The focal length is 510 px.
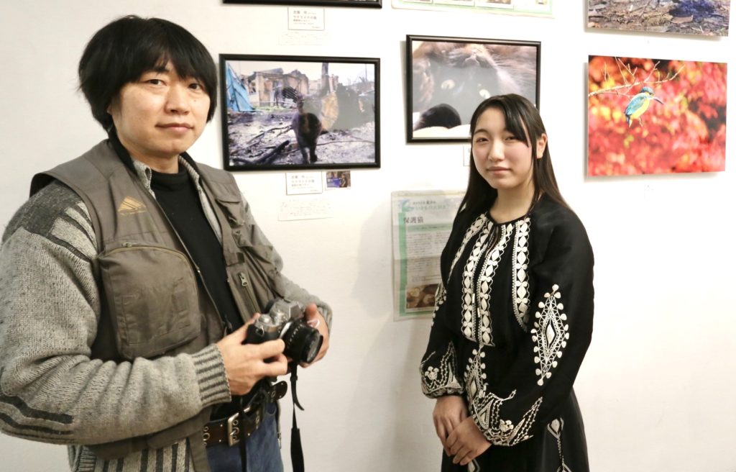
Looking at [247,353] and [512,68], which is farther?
[512,68]

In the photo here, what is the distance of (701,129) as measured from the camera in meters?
1.96

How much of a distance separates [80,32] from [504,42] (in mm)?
1266

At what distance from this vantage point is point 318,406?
5.43ft

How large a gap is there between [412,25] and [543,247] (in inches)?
33.4

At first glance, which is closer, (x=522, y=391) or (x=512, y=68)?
(x=522, y=391)

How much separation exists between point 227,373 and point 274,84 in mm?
964

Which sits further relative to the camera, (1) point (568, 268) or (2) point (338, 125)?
(2) point (338, 125)

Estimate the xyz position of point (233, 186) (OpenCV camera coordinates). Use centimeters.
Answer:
(-31, -11, 119)

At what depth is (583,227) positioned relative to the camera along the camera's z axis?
1243mm

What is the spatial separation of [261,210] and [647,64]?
1.48m

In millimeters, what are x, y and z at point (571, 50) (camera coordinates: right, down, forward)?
(706, -646, 1787)

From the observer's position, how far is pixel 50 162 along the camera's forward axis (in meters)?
1.40

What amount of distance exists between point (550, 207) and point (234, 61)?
3.16 ft

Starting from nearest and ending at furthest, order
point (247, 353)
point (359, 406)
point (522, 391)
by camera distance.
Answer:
point (247, 353)
point (522, 391)
point (359, 406)

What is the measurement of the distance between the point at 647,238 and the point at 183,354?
1761 mm

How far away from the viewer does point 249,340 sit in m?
0.87

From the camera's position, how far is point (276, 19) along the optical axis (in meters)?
1.50

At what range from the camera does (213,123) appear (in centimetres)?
150

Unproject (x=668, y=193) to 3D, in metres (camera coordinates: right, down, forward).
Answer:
(1.14, -0.16, 1.95)

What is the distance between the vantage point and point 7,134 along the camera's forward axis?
136 centimetres

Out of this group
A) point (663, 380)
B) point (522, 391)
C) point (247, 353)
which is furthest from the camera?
point (663, 380)

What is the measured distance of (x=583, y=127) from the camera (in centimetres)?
183
